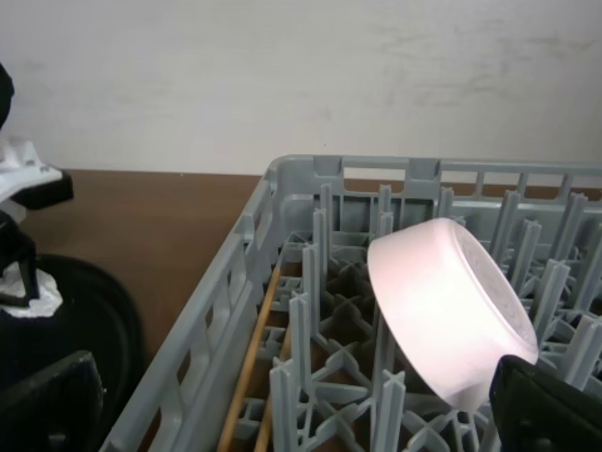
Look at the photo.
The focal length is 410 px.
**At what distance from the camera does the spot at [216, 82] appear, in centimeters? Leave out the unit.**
59.0

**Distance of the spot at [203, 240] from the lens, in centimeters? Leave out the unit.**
48.4

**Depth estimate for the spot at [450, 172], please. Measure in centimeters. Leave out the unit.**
47.6

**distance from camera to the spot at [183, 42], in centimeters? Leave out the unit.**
56.9

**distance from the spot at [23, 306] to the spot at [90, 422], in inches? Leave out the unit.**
12.9

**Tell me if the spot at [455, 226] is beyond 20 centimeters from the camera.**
yes

